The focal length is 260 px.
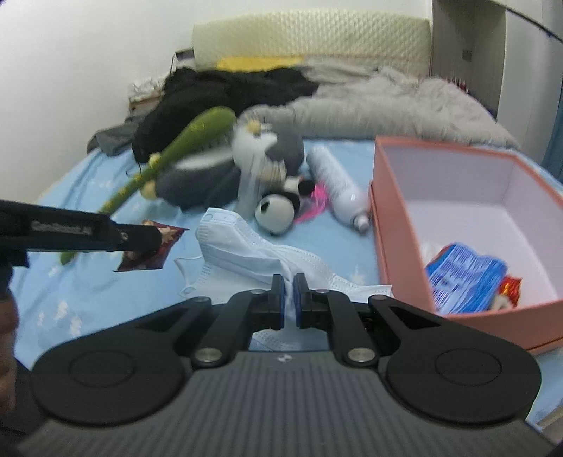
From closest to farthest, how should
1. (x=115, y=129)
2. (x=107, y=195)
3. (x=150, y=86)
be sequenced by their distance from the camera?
(x=107, y=195) → (x=115, y=129) → (x=150, y=86)

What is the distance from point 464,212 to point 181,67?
2.071 meters

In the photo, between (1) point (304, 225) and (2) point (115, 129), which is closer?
(1) point (304, 225)

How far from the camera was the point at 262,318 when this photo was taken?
92 mm

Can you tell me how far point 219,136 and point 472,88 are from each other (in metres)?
2.093

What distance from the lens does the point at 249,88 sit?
69.0 cm

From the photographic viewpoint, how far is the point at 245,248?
16.4 centimetres

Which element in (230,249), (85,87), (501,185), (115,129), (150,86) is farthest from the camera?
(150,86)

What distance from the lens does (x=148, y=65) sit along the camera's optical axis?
1.635 metres

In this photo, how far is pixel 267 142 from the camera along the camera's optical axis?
45.7cm

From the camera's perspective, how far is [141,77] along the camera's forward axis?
5.261 ft

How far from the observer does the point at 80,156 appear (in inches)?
48.10

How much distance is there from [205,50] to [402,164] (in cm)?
190.1

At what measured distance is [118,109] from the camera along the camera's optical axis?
1476 mm

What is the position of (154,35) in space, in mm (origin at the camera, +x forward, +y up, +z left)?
(1552, 1493, 1076)

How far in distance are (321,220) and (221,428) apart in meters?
0.391

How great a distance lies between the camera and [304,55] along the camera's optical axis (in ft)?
5.291

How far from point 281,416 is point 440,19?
88.53 inches

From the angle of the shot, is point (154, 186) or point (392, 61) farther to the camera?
point (392, 61)

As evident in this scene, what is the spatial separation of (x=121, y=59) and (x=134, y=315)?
1944mm

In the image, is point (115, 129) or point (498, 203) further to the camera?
point (115, 129)

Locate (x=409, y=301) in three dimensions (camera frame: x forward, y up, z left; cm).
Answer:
(18.9, -6.8, -10.1)

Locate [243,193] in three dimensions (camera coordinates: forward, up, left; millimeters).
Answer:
(418, 39, 68)
